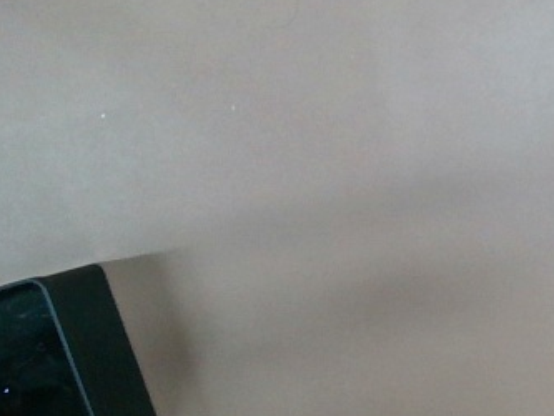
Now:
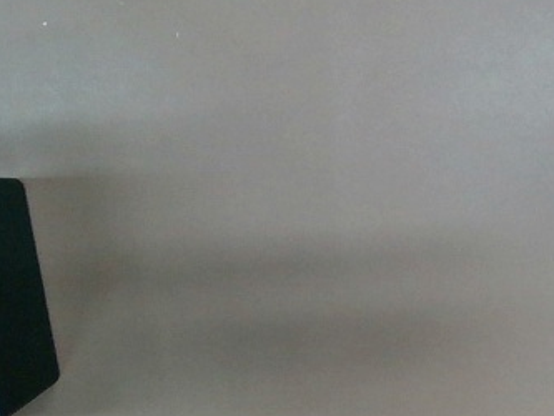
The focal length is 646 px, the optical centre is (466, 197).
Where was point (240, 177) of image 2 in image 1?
[315, 238]
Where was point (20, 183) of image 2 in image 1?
[100, 268]
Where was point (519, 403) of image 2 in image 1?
out of view
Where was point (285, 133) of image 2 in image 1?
[353, 190]
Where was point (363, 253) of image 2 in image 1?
[446, 297]
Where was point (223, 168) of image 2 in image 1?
[297, 232]
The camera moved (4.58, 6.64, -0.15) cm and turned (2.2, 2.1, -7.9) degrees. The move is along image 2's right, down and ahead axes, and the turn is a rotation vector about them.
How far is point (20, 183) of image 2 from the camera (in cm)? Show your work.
Same point in image 1: (100, 268)
Lens distortion: too large to triangulate
Estimated depth ≈ 66.7 cm
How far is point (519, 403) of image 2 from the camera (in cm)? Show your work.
Same point in image 1: out of view, so can't triangulate
Estimated depth ≈ 68.0 cm
